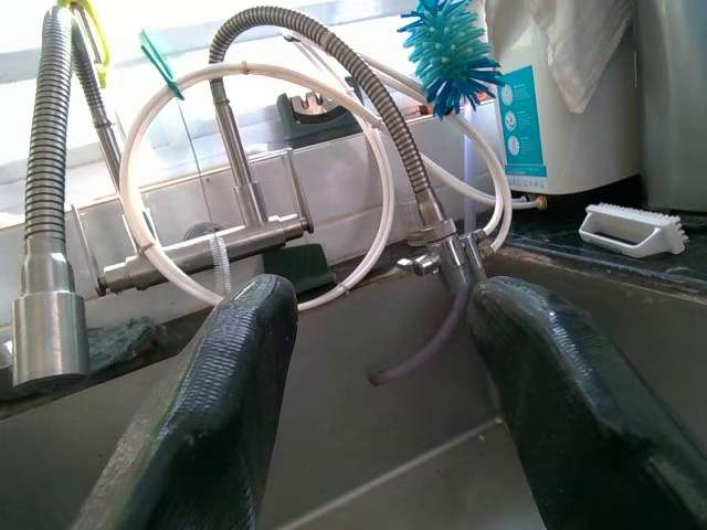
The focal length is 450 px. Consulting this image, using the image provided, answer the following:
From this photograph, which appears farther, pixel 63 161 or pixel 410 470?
pixel 410 470

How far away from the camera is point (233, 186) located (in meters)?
0.415

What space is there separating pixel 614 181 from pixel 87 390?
1.598 feet

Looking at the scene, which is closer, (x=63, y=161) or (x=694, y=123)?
(x=63, y=161)

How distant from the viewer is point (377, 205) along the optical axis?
0.479m

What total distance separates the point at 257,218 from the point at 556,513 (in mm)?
352

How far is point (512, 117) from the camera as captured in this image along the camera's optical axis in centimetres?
43.6

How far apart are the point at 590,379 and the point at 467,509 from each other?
1.400 feet

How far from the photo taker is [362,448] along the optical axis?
461mm

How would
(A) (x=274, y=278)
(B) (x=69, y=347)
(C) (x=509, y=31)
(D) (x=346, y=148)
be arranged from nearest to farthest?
(A) (x=274, y=278)
(B) (x=69, y=347)
(C) (x=509, y=31)
(D) (x=346, y=148)

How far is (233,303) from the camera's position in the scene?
8.0 cm

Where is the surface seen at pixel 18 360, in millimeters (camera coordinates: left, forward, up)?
(121, 158, -33)

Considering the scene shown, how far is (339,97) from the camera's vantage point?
1.203ft

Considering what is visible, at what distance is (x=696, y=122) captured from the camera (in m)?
0.321

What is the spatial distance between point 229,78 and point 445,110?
0.187m

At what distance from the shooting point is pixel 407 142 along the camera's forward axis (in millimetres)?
303

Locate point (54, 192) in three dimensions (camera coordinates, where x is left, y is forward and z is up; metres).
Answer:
(0.129, 0.189, 0.033)

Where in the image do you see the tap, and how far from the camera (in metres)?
(253, 205), 0.390 metres
